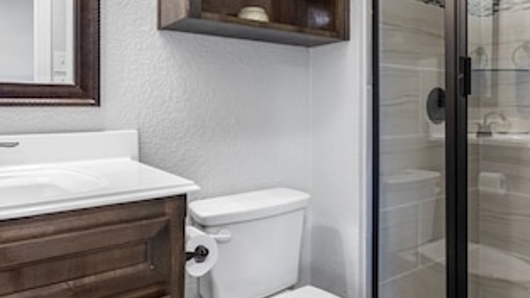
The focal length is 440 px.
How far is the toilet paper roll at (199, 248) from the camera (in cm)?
118.1
